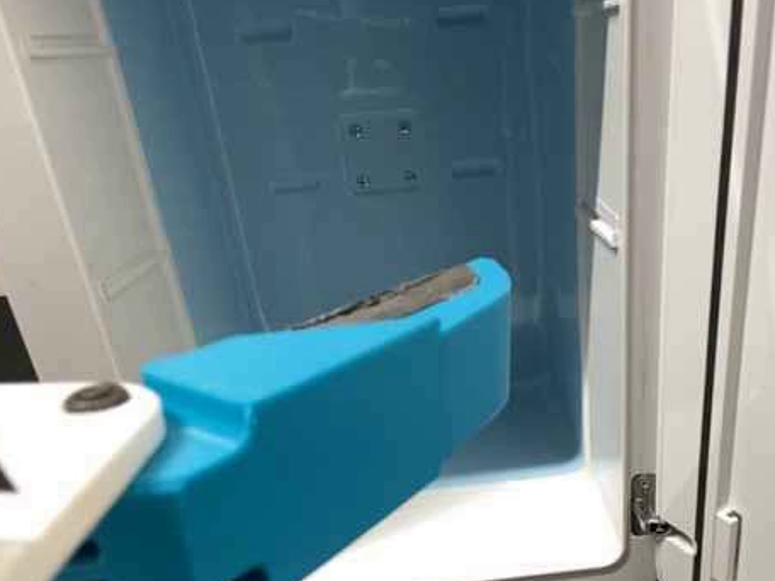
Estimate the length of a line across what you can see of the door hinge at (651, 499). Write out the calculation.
Physical span ≈ 2.7 cm
Endpoints: (651, 474), (651, 534)
Span in the image = 534 - 474 = 60 px
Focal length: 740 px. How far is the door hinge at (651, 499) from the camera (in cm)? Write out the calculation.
Depth = focal length × physical span / span in the image = 740 × 2.7 / 60 = 33.3 cm
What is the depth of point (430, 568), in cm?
37.4
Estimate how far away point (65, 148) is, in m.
0.274
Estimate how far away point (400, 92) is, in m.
0.435
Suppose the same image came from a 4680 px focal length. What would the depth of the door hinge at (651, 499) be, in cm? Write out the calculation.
Depth = focal length × physical span / span in the image = 4680 × 2.7 / 60 = 210.6 cm
